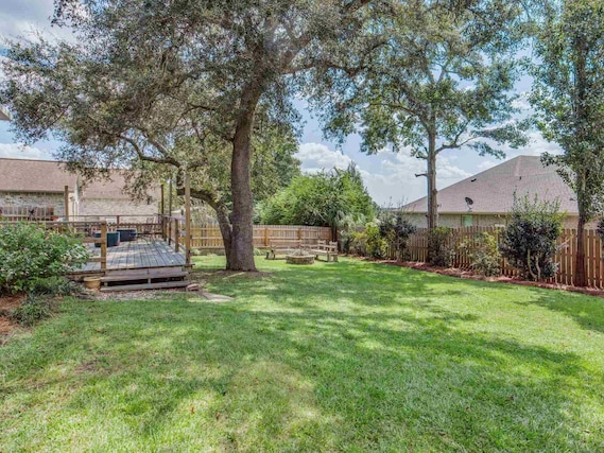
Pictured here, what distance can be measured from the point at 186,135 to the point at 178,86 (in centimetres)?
405

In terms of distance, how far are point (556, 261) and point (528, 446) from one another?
8745 millimetres

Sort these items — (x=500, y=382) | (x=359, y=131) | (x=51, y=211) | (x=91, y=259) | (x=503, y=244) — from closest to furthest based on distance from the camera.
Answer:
1. (x=500, y=382)
2. (x=91, y=259)
3. (x=503, y=244)
4. (x=359, y=131)
5. (x=51, y=211)

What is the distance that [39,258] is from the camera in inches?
232

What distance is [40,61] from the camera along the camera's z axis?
8.30 metres

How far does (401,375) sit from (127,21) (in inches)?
283

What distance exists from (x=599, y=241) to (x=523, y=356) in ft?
21.1

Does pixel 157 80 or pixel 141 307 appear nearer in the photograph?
pixel 141 307

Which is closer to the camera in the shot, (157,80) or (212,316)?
(212,316)

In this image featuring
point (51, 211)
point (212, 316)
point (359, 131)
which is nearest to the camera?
point (212, 316)

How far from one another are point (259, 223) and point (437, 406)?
68.3 feet

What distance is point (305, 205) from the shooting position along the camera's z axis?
65.6 ft

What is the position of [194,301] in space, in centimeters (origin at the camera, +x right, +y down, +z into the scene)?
(-188, 133, 652)

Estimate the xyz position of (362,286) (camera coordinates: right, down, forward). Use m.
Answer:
(1.45, 1.44, 8.68)

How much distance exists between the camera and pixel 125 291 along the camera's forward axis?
290 inches

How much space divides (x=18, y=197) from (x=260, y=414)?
22.7 meters

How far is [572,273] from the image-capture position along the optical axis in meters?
8.99

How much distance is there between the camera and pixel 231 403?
289 centimetres

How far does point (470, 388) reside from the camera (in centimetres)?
320

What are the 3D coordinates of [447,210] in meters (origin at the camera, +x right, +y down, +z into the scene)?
(8.07, -0.88, 19.94)

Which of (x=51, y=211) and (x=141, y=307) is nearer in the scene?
(x=141, y=307)

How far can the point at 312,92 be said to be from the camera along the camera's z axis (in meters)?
11.0

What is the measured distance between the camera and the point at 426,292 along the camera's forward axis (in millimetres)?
8136
